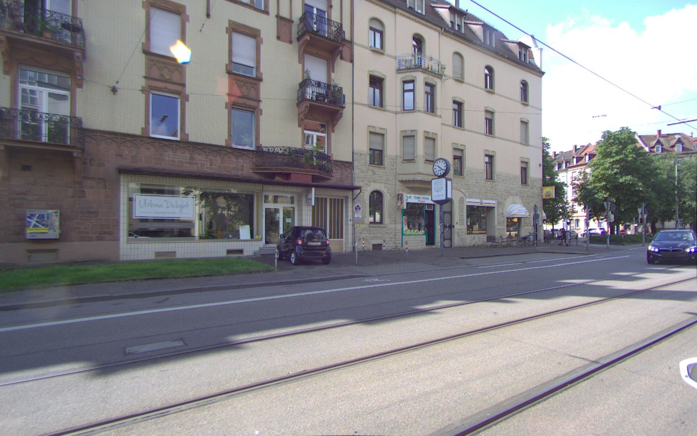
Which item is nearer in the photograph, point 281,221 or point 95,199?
point 95,199

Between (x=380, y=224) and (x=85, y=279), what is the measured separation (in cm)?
1566

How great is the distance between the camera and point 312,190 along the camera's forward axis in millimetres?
19593

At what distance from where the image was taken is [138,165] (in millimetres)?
14857

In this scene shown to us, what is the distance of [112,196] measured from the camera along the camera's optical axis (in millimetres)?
14493

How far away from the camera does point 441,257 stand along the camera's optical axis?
18006mm

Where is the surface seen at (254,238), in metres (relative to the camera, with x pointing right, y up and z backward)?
(-4.80, -0.83, -17.74)

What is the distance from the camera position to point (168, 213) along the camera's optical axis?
1559cm

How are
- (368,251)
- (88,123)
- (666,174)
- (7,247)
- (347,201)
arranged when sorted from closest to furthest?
(7,247) → (88,123) → (368,251) → (347,201) → (666,174)

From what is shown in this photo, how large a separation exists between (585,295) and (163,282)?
1037 centimetres

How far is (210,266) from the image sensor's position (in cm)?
1151

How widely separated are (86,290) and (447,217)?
2239 cm

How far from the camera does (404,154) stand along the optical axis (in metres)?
22.9

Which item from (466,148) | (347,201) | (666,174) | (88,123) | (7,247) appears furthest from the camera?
(666,174)

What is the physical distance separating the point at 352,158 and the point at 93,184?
12.7 m

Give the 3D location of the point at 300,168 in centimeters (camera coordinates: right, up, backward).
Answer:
(-259, 257, -1812)

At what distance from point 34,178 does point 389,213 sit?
17.1 metres

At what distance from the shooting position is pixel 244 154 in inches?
690

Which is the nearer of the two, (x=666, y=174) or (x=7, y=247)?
(x=7, y=247)

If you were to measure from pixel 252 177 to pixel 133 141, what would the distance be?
496 centimetres

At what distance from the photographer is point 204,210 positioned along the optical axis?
2168cm

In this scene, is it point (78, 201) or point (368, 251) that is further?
point (368, 251)

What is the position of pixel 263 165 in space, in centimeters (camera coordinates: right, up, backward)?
(-433, 262, -1766)
